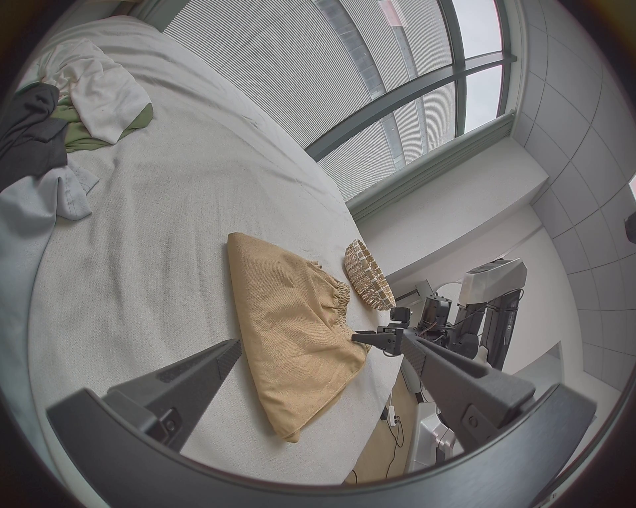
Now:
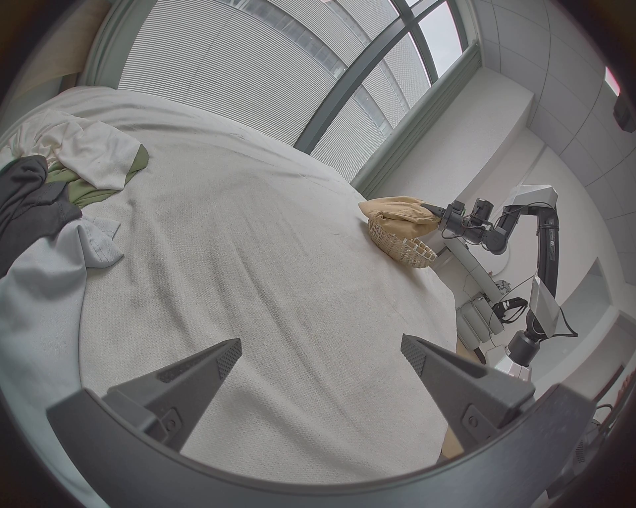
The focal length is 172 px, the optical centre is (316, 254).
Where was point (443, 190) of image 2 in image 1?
[429, 238]
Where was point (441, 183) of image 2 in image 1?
[431, 230]
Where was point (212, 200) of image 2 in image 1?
[193, 181]
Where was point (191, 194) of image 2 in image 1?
[175, 169]
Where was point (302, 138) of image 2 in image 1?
[316, 143]
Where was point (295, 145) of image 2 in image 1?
[307, 148]
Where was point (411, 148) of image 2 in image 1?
[415, 189]
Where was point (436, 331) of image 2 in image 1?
[374, 371]
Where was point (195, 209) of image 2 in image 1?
[172, 186]
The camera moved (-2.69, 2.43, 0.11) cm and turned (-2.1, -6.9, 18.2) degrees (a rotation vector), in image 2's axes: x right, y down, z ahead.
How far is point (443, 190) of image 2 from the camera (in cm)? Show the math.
Same point in image 1: (429, 238)
Lens distortion: too large to triangulate
Depth ≈ 152.7 cm
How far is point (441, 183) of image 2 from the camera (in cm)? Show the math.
Same point in image 1: (431, 230)
Lens distortion: too large to triangulate
Depth ≈ 152.9 cm
